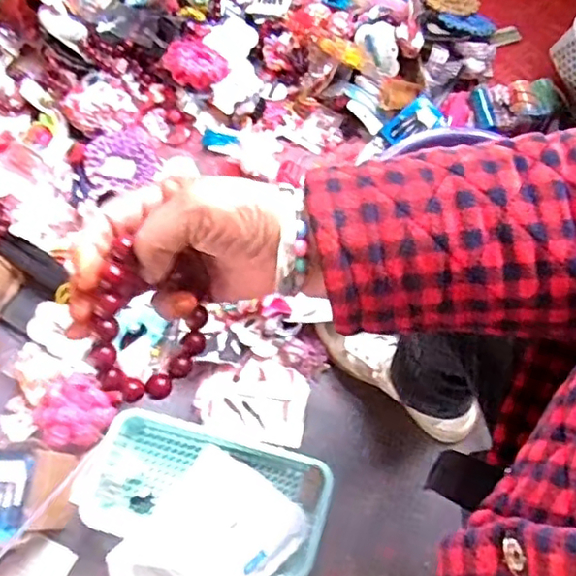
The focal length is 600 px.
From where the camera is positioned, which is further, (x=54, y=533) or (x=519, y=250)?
(x=54, y=533)

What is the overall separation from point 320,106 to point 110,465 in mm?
577

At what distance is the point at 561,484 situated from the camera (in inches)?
9.69

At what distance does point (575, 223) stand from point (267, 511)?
58.4 centimetres

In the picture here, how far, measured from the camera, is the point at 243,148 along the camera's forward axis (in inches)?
36.56

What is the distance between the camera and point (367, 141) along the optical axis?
0.914 meters

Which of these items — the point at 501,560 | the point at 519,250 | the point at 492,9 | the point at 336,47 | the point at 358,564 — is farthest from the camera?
the point at 492,9

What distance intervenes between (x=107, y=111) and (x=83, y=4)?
0.641 feet

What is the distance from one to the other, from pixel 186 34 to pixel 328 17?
0.750 ft

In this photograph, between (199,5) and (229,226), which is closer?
(229,226)

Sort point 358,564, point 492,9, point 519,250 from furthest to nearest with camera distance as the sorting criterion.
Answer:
point 492,9 → point 358,564 → point 519,250

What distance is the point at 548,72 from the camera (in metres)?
0.972

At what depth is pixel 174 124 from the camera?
94.3cm

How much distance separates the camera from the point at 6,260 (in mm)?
836

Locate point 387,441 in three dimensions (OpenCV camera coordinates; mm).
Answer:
(129, 194, 789)

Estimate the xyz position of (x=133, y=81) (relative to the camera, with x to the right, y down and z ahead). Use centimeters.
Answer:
(-23.5, -31.7, 92.6)

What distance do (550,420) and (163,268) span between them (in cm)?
20.9

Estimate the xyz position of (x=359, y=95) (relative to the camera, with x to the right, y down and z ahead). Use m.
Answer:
(0.109, -0.298, 0.899)

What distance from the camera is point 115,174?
2.996 ft

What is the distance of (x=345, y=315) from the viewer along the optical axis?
1.071ft

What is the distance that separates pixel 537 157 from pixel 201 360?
1.877 ft

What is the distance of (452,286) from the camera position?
0.314m

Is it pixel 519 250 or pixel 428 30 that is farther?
pixel 428 30
